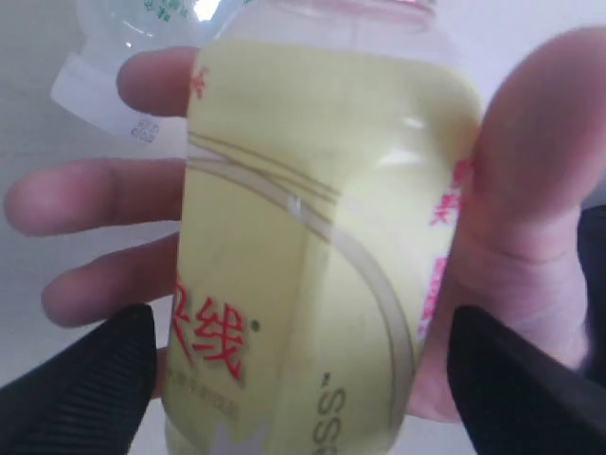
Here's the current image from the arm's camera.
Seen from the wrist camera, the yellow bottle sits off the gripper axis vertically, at 2 in up.
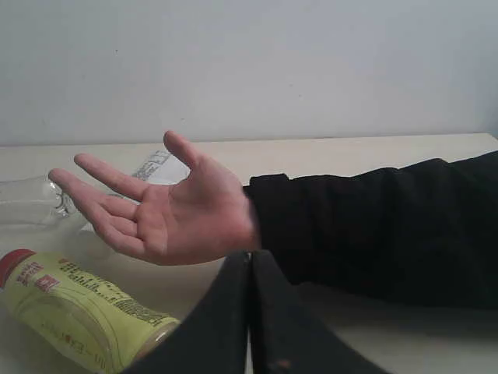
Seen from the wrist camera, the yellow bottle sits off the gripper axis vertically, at 5 in down.
